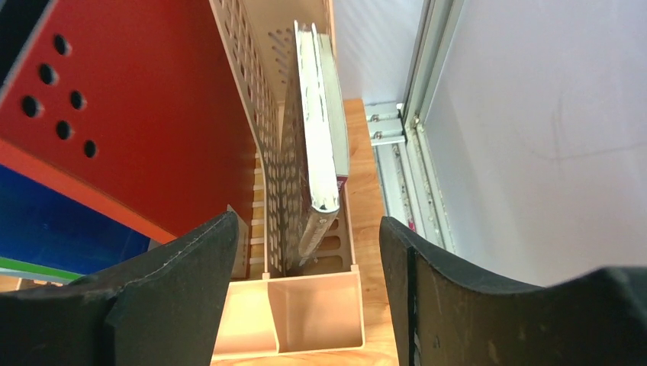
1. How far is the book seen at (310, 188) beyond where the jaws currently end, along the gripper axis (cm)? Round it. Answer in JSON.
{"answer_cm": 3}
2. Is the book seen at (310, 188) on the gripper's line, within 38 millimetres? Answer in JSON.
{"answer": true}
